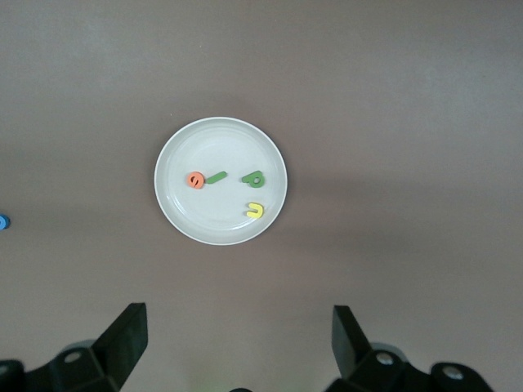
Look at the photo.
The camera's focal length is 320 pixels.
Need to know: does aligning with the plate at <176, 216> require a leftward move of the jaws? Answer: Yes
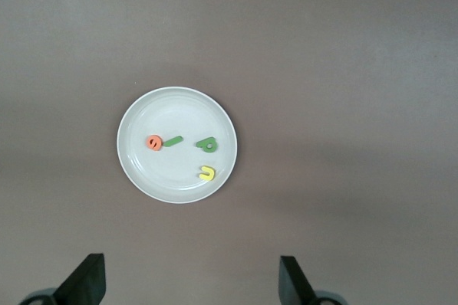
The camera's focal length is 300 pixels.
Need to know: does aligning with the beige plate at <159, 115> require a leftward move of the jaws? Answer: Yes
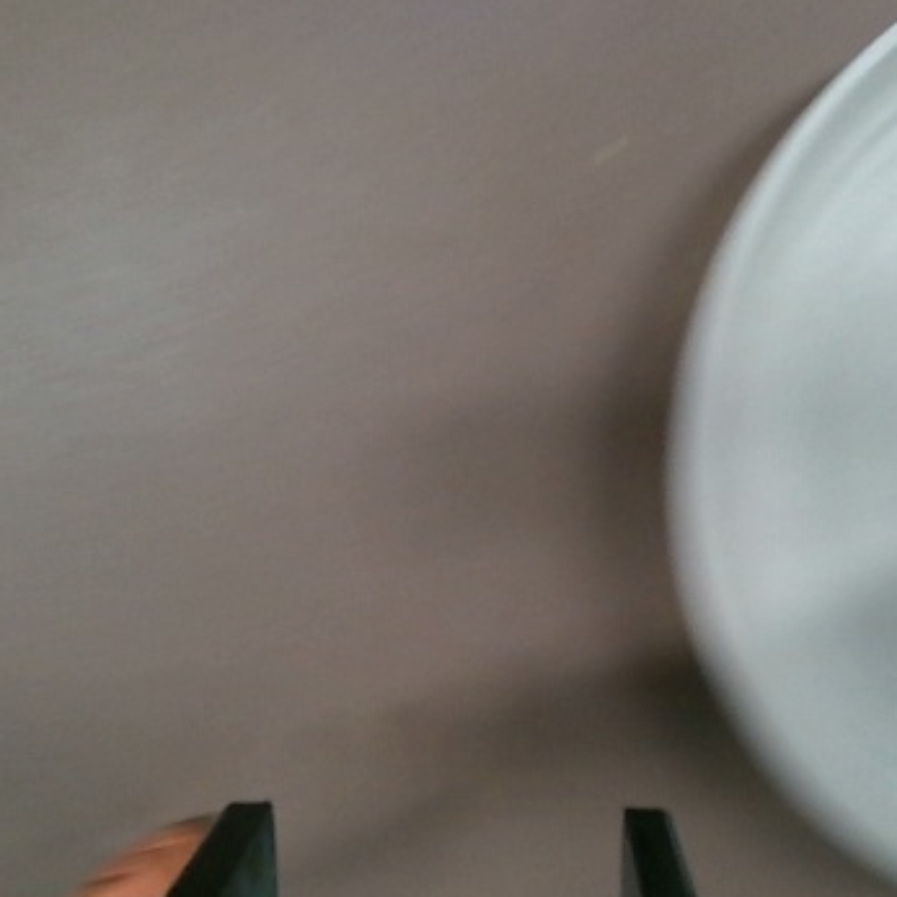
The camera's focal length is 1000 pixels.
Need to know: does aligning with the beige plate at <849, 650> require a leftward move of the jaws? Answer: No
